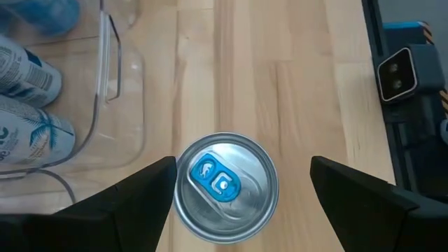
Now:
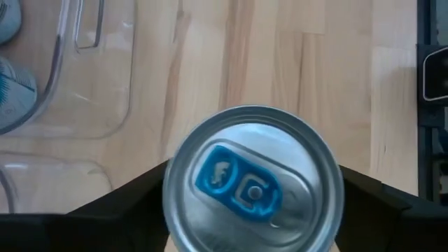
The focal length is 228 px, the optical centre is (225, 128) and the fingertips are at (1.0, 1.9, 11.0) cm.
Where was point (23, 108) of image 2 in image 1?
[66, 149]
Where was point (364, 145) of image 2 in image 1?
[340, 144]
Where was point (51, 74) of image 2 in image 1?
[93, 123]
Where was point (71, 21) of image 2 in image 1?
[103, 82]
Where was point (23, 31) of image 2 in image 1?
[62, 91]
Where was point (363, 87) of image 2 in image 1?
[331, 98]
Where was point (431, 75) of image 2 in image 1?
[384, 79]
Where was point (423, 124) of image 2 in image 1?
[389, 121]
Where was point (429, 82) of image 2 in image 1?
[384, 85]
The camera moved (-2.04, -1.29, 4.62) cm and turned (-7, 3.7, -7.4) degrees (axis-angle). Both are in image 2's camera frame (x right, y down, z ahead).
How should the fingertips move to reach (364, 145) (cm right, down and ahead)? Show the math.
Same point in image 1: (340, 144)
Lens distortion: small
Corrected for the turn = (340, 144) rotated by (7, -3.7, 7.4) degrees = (320, 129)
Parallax in x = 320 - 364 = -44 px
Pixels from centre = 320 - 225 = 95 px
Depth = (focal length * move right - pixels from centre * move ahead) / parallax = (228 * (-2.04) - 95 * 4.62) / (-44) = (-465.12 - 438.9) / (-44) = -904.02 / (-44) = 20.5 cm
Right of the camera = (x - centre x) * depth / focal length = (364 - 225) * 20.5 / 228 = 12.5 cm
Down from the camera = (y - centre y) * depth / focal length = (145 - 128) * 20.5 / 228 = 1.5 cm
Offset = (right, down, depth) - fingertips = (12.5, 1.5, 20.5) - (1.0, 1.9, 11.0) = (11.5, -0.4, 9.5) cm
Would the fingertips close on that exact spot? no
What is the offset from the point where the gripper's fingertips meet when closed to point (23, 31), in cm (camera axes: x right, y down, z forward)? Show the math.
Same point in image 1: (62, 91)
Lens distortion: small
Corrected for the turn = (62, 91) rotated by (7, -3.7, 7.4) degrees = (41, 35)
Parallax in x = 41 - 23 = 18 px
Pixels from centre = 41 - 225 = -184 px
Depth = (focal length * move right - pixels from centre * move ahead) / parallax = (228 * (-2.04) - (-184) * 4.62) / 18 = (-465.12 - (-850.08)) / 18 = 384.96 / 18 = 21.4 cm
Right of the camera ~ -19.3 cm
Down from the camera ~ -9.3 cm
Offset = (right, down, depth) - fingertips = (-19.3, -9.3, 21.4) - (1.0, 1.9, 11.0) = (-20.3, -11.2, 10.4) cm
Would the fingertips close on that exact spot? no
